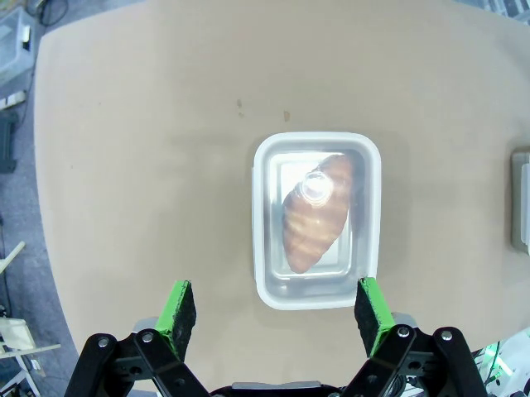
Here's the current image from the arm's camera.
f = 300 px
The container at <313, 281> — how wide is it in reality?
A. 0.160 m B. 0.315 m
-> A. 0.160 m
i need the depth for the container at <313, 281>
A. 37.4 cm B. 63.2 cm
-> A. 37.4 cm
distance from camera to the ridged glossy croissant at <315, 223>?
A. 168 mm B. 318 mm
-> B. 318 mm
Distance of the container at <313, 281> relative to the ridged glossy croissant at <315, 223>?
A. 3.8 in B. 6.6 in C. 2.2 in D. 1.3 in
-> A. 3.8 in
